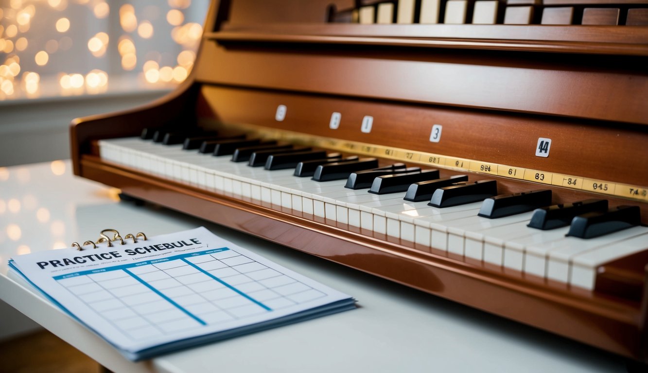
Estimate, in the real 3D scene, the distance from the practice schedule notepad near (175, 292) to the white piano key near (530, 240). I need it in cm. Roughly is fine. 30 centimeters
